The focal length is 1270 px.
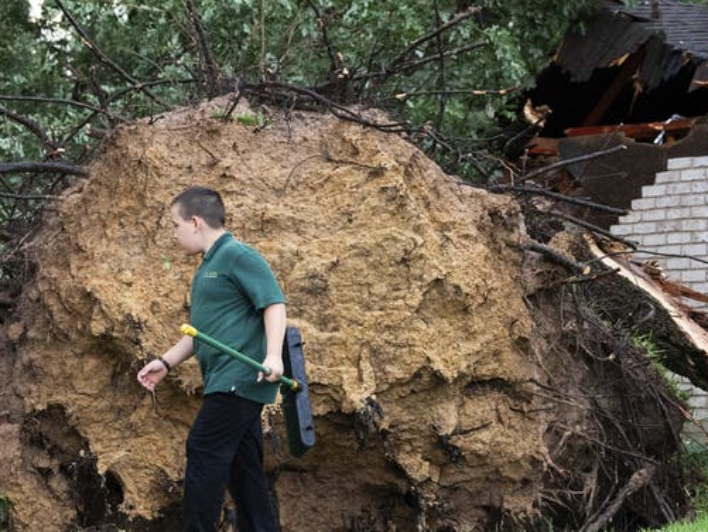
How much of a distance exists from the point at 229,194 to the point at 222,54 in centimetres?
432

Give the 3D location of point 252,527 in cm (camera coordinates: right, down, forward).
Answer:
(-46, 118, 577)

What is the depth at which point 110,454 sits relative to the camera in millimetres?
7142

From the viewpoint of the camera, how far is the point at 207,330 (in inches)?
225

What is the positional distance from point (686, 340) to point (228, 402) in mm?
4245

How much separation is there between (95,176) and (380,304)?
1.94 m

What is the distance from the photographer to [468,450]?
721 cm

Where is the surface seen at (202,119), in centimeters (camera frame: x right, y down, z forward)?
(-90, -87, 760)

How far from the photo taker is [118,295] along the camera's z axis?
7032 mm

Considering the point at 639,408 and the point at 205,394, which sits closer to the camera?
the point at 205,394

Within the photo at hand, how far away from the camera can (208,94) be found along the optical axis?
8195 mm

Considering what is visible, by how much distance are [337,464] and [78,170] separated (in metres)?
2.47

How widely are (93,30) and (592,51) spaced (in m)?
5.49

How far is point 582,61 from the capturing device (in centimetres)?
1409

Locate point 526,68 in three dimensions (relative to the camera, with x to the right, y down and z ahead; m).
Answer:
(1.87, -2.14, 13.74)

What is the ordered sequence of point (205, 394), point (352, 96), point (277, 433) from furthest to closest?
point (352, 96), point (277, 433), point (205, 394)

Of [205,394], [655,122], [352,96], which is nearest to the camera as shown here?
[205,394]

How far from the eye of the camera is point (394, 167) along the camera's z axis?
290 inches

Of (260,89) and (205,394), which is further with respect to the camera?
(260,89)

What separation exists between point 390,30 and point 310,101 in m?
4.22

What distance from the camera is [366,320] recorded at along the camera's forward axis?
702 cm

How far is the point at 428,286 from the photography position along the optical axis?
23.4 feet

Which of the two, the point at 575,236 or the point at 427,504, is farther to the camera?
the point at 575,236
